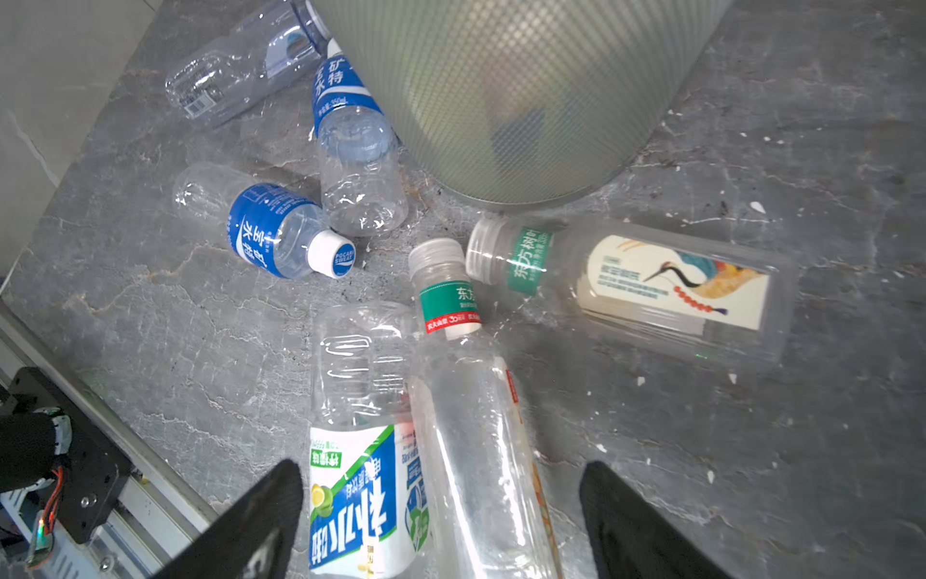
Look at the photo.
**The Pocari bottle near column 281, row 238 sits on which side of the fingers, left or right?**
left

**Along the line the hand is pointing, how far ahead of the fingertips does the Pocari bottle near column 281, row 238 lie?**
approx. 166 millimeters

